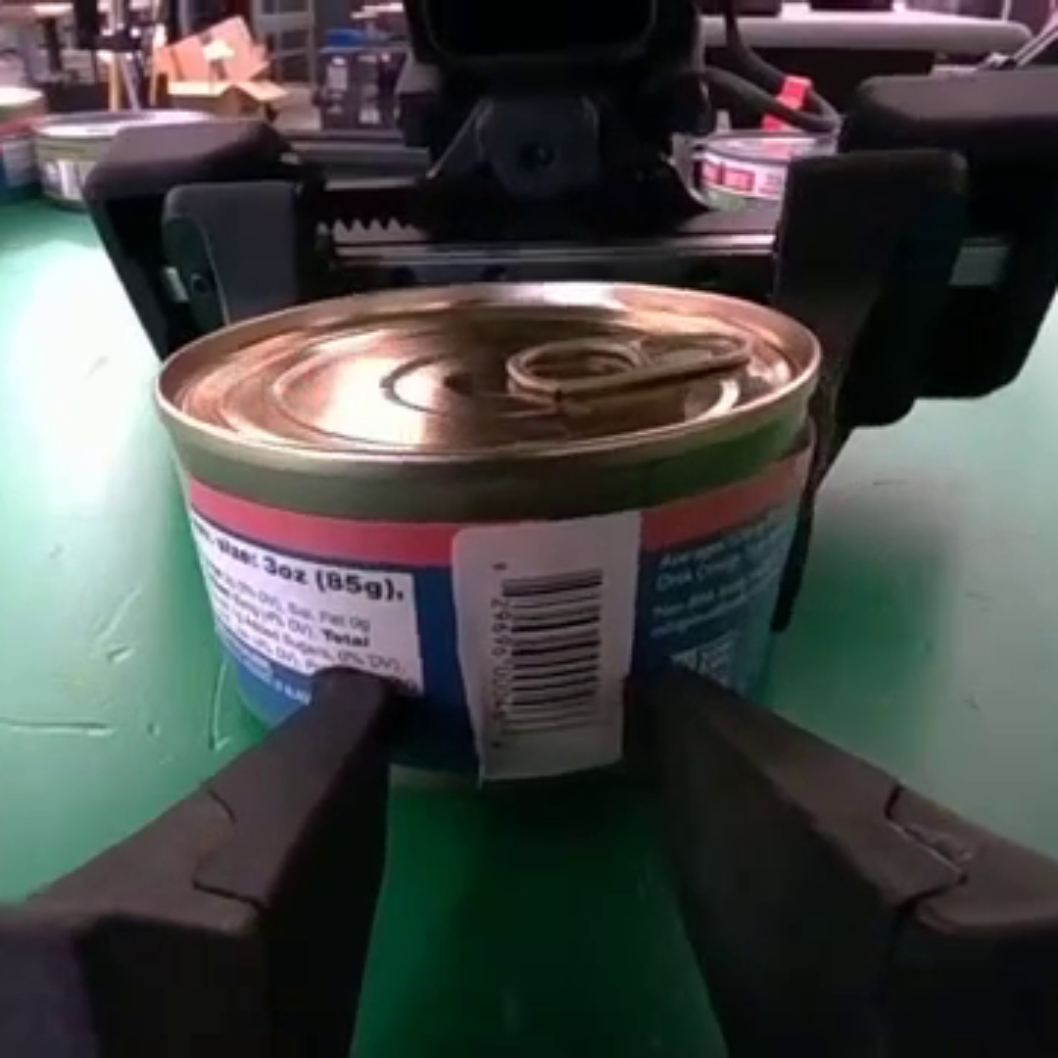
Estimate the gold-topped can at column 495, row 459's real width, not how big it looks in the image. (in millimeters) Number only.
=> 70
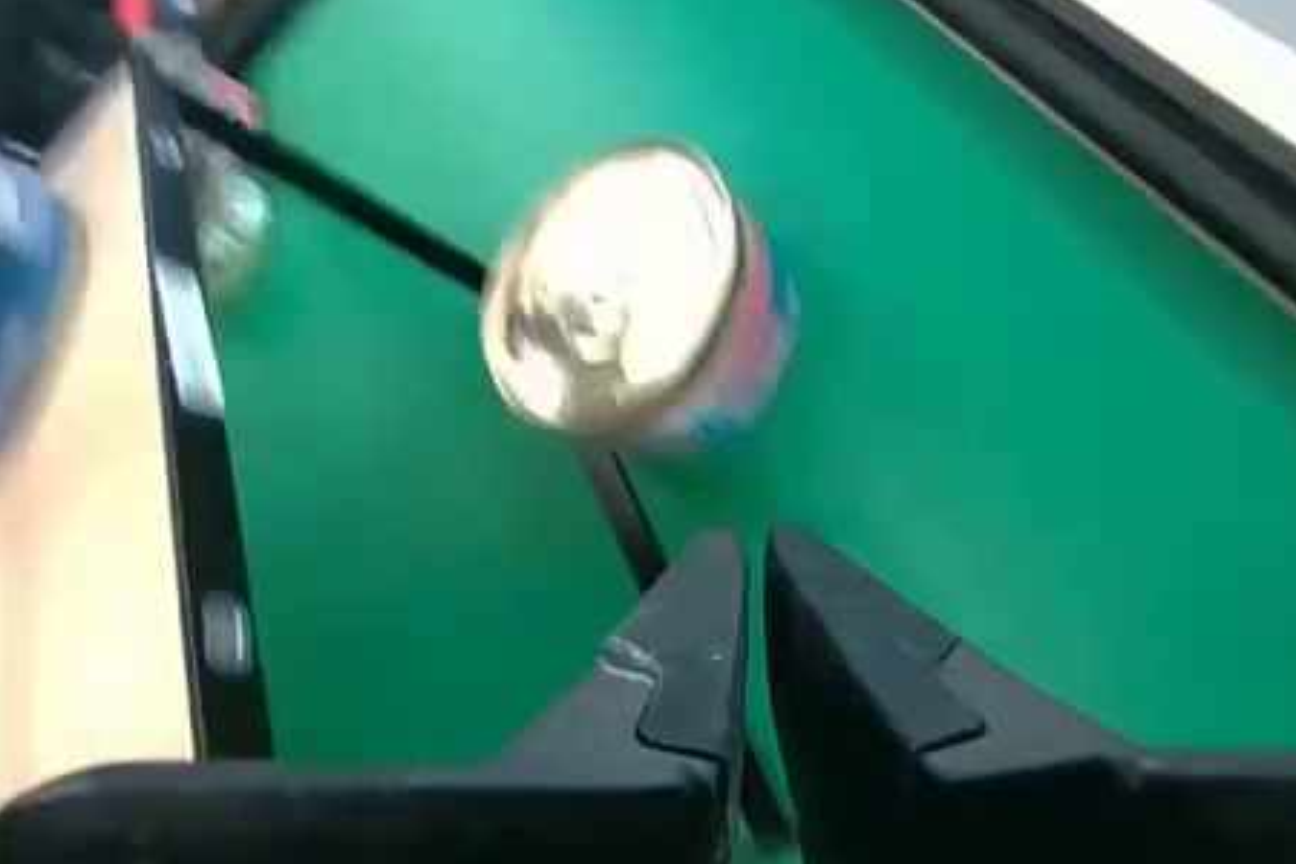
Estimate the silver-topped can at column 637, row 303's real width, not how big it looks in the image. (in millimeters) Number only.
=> 87
